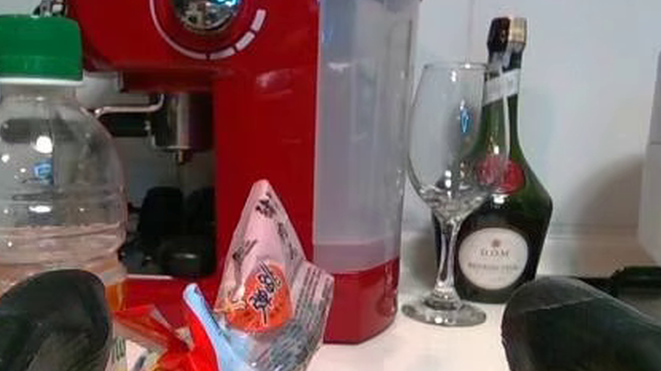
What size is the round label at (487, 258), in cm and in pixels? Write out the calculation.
Actual size ≈ 5.7 cm
Edge pixels: (459, 258), (526, 258)
Apparent size = 526 - 459 = 67 px
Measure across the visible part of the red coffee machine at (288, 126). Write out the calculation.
Actual size ≈ 22.7 cm
Edge pixels: (99, 110), (403, 136)
Apparent size = √((403 - 99)² + (136 - 110)²) = 305 px
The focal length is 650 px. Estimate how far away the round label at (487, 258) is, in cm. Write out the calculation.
Depth = focal length · actual size / apparent size = 650 · 5.7 / 67 = 55.3 cm
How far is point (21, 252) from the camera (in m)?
0.212
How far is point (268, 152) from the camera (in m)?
0.445
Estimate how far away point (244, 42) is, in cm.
42.9
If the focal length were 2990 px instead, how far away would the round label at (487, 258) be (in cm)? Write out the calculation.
Depth = focal length · actual size / apparent size = 2990 · 5.7 / 67 = 254.4 cm
